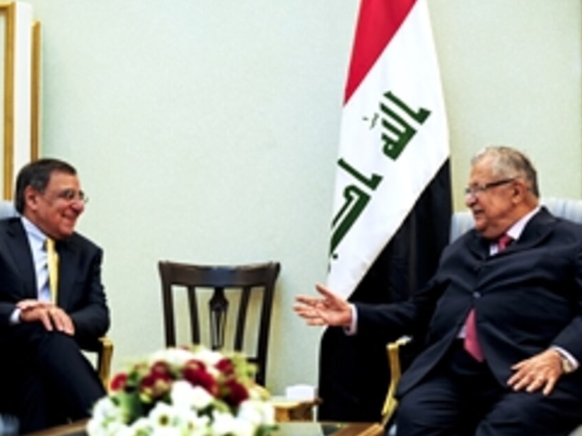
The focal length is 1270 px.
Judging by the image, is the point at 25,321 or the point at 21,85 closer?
the point at 25,321

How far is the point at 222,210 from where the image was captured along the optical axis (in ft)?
18.1

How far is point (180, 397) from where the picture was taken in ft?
7.92

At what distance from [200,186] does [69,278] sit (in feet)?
4.41

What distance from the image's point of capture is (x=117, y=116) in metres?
5.62

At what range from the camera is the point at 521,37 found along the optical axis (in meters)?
5.26

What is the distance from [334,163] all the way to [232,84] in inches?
22.3

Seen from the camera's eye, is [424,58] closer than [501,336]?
No

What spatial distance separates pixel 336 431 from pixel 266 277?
2.13 metres

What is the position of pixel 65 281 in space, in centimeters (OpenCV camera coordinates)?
(-76, 21, 428)

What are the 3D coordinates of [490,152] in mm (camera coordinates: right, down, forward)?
(648, -215, 4150)

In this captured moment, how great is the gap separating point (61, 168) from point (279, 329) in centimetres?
143

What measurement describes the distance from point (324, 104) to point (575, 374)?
2.07m

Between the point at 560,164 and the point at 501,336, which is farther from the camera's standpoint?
the point at 560,164

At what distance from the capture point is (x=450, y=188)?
5.05 meters

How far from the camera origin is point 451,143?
17.4ft

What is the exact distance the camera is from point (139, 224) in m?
5.60

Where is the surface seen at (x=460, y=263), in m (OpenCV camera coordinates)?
(0.55, 0.15, 4.14)

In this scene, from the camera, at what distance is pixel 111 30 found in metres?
5.64

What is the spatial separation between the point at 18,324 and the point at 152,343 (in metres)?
1.64

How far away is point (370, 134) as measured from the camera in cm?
509
